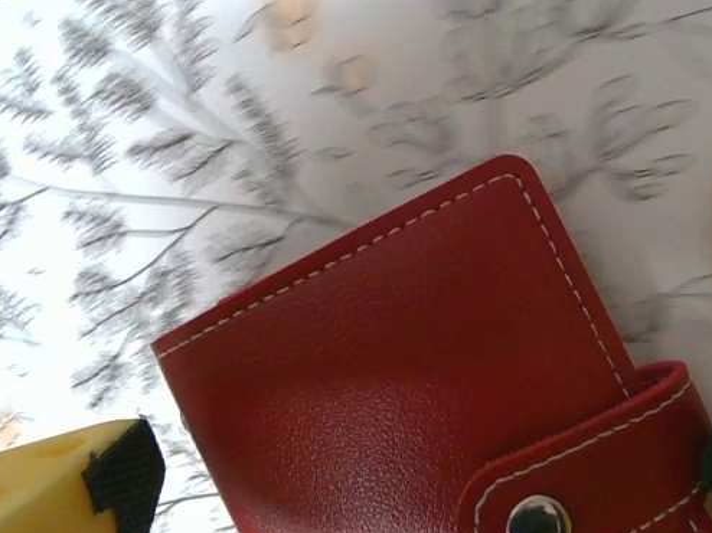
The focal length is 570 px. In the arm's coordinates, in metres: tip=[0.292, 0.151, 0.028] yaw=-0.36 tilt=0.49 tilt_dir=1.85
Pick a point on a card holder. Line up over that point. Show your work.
Card holder: at (398, 401)
Where the gripper would land: (441, 437)
Error right in the picture ≈ -0.007 m
Error up in the picture ≈ 0.006 m
Picture right, in the arm's axes = (cos(yaw), sin(yaw)) = (cos(-0.36), sin(-0.36)) = (0.936, -0.352)
Picture up, in the arm's axes = (-sin(yaw), cos(yaw)) = (0.352, 0.936)
Move = error right · picture right + error up · picture up = -0.007 · (0.936, -0.352) + 0.006 · (0.352, 0.936) = (-0.004, 0.008) m
Goal = tip + move = (0.292, 0.151) + (-0.004, 0.008) = (0.288, 0.159) m
Distance to move = √((-0.004)² + 0.008²) = 0.009 m
Lined up to begin with (within 0.02 m)? 0.009 < 0.02, so yes
